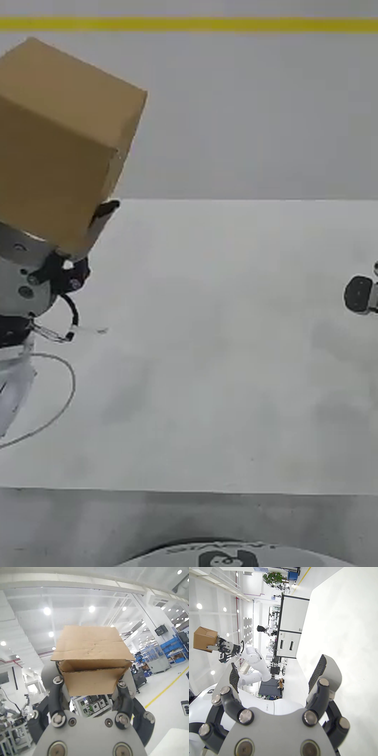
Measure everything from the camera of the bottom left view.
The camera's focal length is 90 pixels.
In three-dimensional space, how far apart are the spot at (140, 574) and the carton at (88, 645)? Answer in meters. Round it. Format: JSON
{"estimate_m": 8.0}
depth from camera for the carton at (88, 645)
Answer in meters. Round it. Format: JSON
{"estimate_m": 0.1}
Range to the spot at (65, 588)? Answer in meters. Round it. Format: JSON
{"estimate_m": 4.8}
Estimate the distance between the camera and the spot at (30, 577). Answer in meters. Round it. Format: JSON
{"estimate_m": 3.0}
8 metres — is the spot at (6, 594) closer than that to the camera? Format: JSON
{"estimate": true}
